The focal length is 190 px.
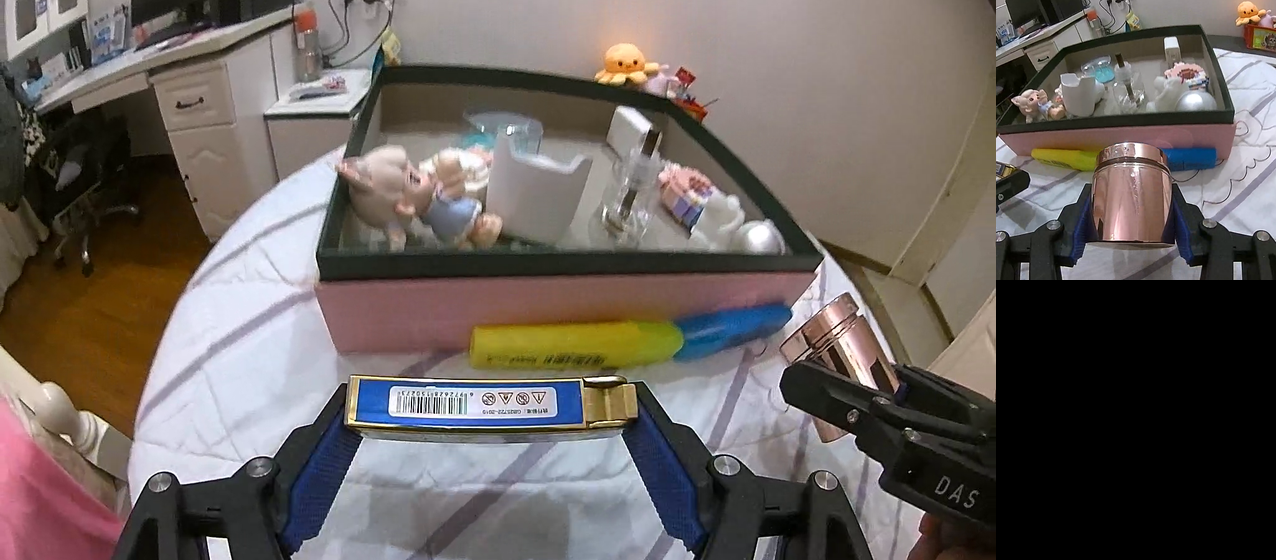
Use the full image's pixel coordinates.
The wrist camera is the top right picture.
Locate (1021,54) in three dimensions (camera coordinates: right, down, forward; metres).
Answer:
(-0.843, -0.637, 1.106)

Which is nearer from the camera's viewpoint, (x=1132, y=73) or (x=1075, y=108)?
(x=1132, y=73)

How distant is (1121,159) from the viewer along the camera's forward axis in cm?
9.8

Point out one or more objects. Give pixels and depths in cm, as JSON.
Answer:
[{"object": "rose-gold jar", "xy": [1132, 195], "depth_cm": 8.7}]

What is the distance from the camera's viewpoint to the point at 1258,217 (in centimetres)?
12.3

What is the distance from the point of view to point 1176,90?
0.176 m

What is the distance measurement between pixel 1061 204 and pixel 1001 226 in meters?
0.092

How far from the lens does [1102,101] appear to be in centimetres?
27.2

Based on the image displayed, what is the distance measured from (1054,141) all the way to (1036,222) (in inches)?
3.61

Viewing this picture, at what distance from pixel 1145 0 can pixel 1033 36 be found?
32.28 inches

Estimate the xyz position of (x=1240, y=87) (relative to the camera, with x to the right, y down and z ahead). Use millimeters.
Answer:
(145, -73, 228)

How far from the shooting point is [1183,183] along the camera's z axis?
0.539 ft

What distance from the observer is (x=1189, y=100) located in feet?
0.546

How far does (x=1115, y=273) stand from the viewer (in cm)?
12.2

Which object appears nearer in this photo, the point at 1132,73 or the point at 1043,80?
the point at 1132,73

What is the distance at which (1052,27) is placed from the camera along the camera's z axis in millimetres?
959

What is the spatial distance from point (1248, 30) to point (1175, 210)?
1.180 m

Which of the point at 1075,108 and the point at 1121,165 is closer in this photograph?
the point at 1121,165
